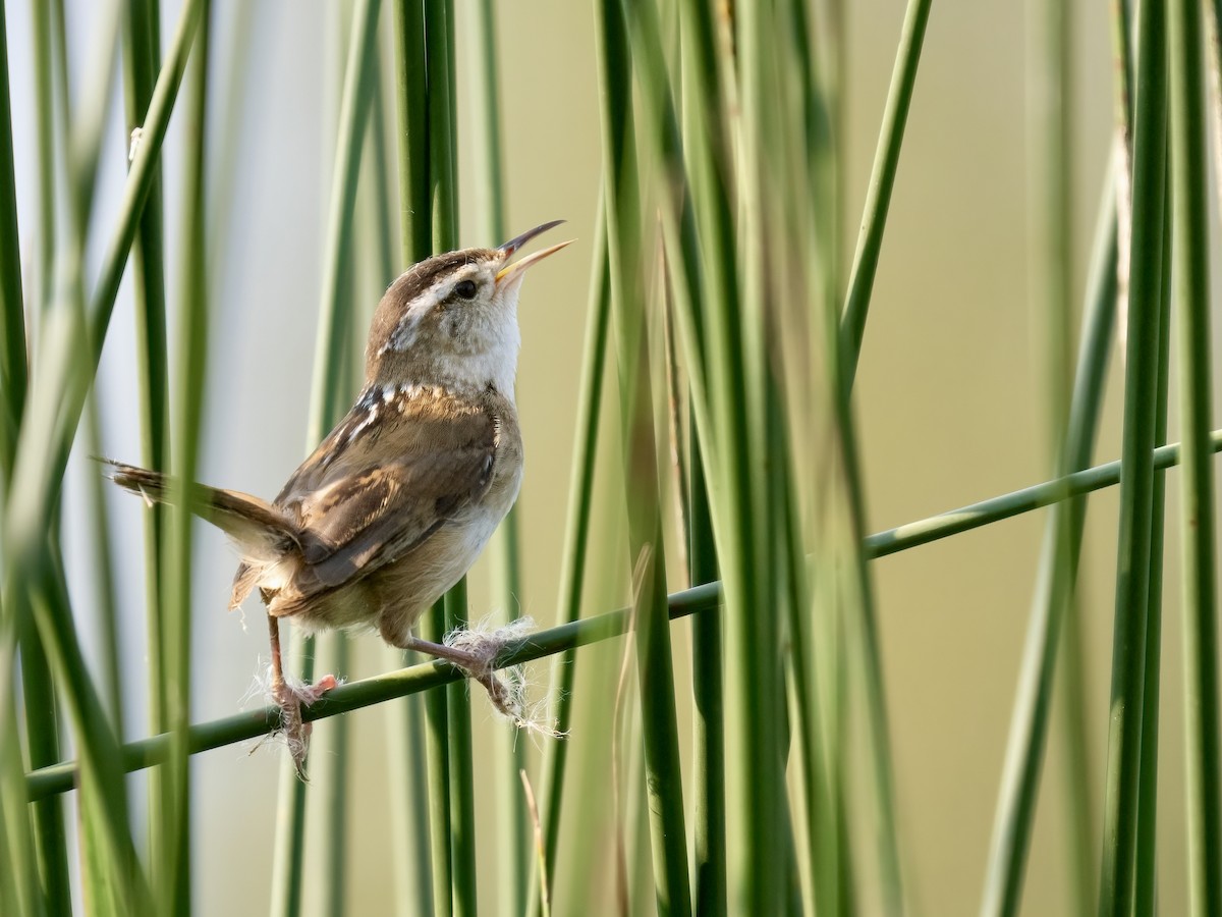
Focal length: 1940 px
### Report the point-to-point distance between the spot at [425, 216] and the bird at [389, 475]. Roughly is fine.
6 centimeters

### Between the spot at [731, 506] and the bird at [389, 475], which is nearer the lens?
The spot at [731, 506], it seems.

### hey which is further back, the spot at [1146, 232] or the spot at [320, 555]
The spot at [320, 555].

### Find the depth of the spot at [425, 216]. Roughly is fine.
Estimated at 29 centimeters.

